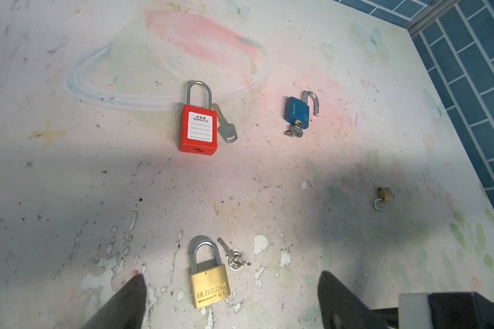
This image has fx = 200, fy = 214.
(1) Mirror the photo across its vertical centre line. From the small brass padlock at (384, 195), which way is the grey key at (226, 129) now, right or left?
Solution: right
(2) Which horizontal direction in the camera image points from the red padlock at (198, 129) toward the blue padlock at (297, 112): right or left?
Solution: right
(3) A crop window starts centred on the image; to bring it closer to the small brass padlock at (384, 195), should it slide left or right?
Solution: right
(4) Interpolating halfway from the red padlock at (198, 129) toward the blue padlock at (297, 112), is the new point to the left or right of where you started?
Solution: right
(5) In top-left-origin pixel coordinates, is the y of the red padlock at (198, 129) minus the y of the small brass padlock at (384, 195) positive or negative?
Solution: negative
